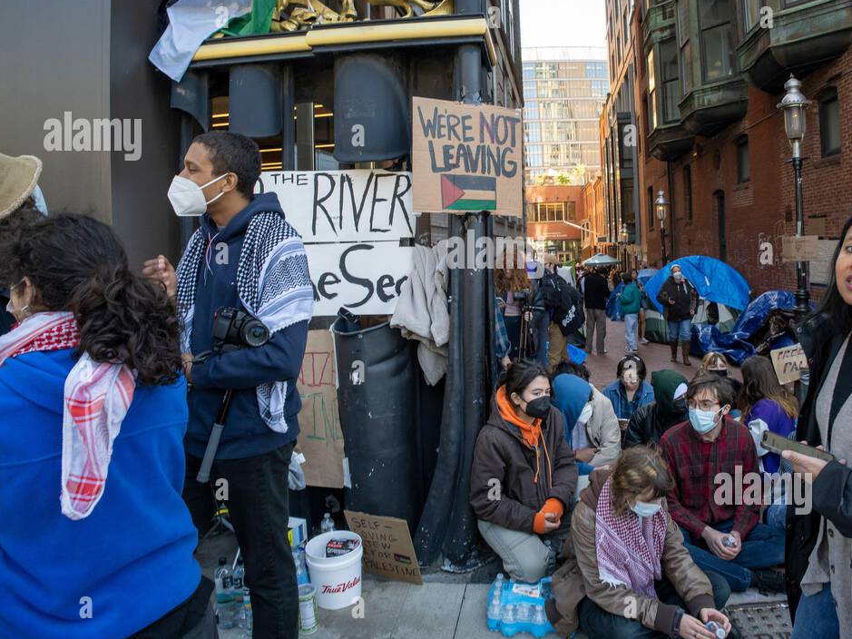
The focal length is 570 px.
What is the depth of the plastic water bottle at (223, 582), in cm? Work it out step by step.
Edge pixels: (221, 556), (226, 602)
Real size: about 27.6 cm
Apparent size = sqrt((226 - 221)^2 + (602 - 556)^2) = 46 px
Depth = focal length * real size / apparent size = 570 * 27.6 / 46 = 342.0 cm
